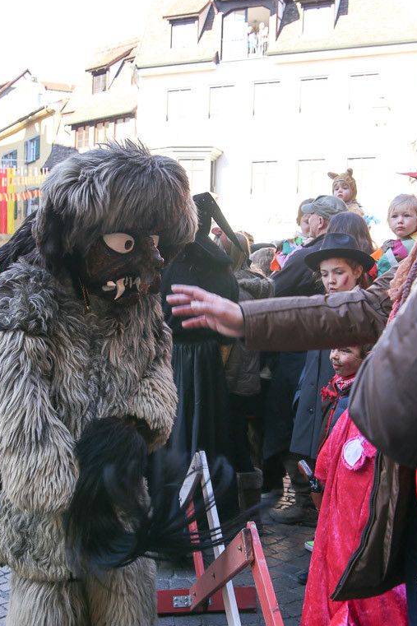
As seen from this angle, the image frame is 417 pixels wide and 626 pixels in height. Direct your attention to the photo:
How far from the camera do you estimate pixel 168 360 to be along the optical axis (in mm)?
2745

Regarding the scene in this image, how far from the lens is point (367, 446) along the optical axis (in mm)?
2408

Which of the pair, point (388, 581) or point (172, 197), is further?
point (172, 197)

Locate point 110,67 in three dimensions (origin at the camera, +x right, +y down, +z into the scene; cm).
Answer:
(-497, -1247, 3244)

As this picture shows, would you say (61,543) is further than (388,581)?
Yes

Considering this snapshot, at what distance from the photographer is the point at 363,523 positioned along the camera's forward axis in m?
2.35

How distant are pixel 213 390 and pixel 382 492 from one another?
101 inches

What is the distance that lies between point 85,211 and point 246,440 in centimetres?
259

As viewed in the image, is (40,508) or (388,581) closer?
(388,581)

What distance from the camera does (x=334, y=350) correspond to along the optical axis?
10.9 feet

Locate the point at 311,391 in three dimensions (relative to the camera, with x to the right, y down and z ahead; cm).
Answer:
(65, 50, 407)

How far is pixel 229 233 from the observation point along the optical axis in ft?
14.1

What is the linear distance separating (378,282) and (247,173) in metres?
24.4

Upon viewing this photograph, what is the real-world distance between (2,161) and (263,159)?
2052 cm

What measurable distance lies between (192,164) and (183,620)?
78.4ft

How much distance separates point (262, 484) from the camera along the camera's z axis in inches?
192

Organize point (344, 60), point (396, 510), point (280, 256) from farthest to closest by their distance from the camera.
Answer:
point (344, 60), point (280, 256), point (396, 510)

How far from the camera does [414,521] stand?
164 centimetres

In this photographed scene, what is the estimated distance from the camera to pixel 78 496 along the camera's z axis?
216 centimetres

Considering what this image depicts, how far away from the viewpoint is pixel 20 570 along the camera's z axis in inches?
91.5

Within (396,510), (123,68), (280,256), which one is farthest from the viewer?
(123,68)

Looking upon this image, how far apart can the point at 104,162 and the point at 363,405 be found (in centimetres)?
156

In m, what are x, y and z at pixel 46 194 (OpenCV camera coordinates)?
(-0.59, -0.43, 2.32)
